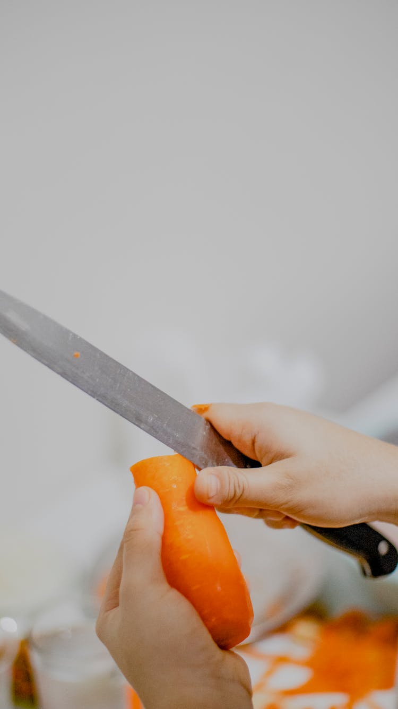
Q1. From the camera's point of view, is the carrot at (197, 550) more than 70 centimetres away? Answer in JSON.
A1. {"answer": false}

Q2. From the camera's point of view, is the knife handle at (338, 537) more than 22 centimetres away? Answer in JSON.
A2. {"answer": true}

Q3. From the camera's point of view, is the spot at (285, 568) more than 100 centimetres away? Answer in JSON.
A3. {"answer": false}

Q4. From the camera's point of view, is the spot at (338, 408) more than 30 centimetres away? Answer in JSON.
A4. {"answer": true}

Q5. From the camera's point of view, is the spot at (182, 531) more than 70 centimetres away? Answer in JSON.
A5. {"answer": false}

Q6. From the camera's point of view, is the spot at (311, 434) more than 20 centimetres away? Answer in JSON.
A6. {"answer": true}

